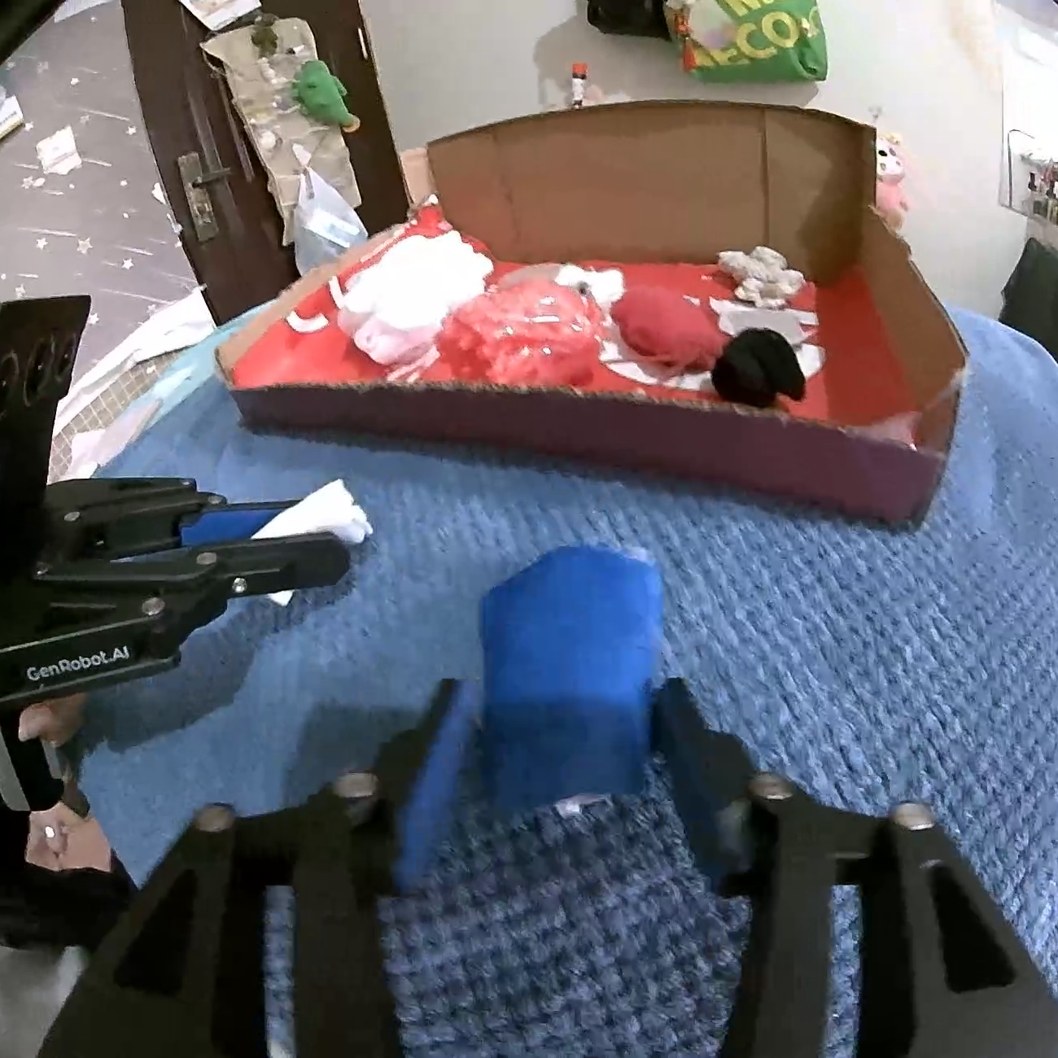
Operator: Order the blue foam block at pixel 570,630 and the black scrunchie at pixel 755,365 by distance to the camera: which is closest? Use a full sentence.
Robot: Of the blue foam block at pixel 570,630 and the black scrunchie at pixel 755,365, the lower depth value goes to the blue foam block.
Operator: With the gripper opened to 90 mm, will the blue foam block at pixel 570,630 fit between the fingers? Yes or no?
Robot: yes
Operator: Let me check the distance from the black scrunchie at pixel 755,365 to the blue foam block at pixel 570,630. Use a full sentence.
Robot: As the crow flies, the black scrunchie at pixel 755,365 to the blue foam block at pixel 570,630 is 12.8 cm.
